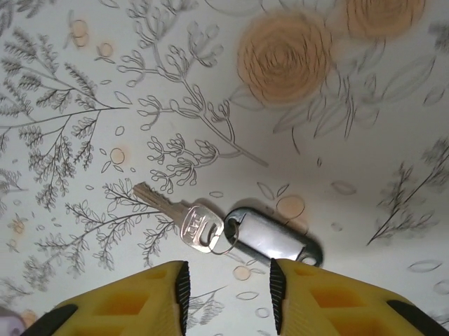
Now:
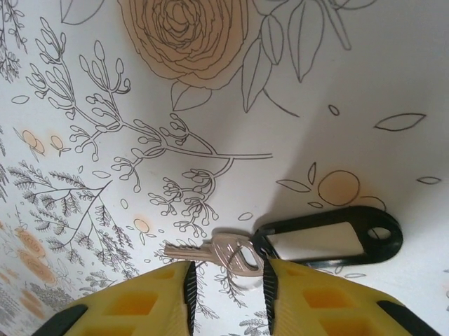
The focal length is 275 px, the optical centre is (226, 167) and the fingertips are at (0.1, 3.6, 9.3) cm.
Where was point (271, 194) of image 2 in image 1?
[247, 188]
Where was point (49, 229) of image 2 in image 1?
out of view
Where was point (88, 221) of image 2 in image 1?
[60, 122]
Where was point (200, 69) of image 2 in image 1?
[267, 92]
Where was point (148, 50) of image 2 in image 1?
[246, 57]
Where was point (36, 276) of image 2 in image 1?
out of view
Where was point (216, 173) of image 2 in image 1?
[222, 154]
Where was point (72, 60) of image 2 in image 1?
[186, 20]
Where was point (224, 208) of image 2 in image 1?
[205, 180]
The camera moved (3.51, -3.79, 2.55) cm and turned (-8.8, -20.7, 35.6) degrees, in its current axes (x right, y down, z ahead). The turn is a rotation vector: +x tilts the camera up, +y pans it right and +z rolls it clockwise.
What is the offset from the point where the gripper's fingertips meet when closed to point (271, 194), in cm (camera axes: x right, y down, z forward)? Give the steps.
Same point in image 1: (247, 188)
Lens distortion: small
With the camera's turn undone = (247, 188) rotated by (8.8, 20.7, -35.6) degrees = (344, 98)
Shift in y = 98 - 194 = -96 px
Pixels from centre = 98 - 167 = -69 px
Depth = (focal length * move down - pixels from centre * move ahead) / shift = (275 * (-3.79) - (-69) * 2.55) / (-96) = (-1042.25 - (-175.95)) / (-96) = -866.3 / (-96) = 9.0 cm
Right of the camera = (x - centre x) * depth / focal length = (271 - 226) * 9.0 / 275 = 1.5 cm
Down from the camera = (y - centre y) * depth / focal length = (194 - 167) * 9.0 / 275 = 0.9 cm
Offset = (right, down, depth) - fingertips = (1.5, 0.9, 9.0) - (0.1, 3.6, 9.3) = (1.4, -2.7, -0.3) cm
Between the fingers? no
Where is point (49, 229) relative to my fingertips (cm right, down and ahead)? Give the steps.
Same point in image 1: out of view, so can't triangulate
Estimated depth: about 18.2 cm
Right of the camera: about -11.9 cm
Down from the camera: about 4.1 cm
Offset = (right, down, depth) - fingertips = (-11.9, 4.1, 18.2) - (0.1, 3.6, 9.3) = (-12.0, 0.5, 8.9) cm
Between the fingers? no
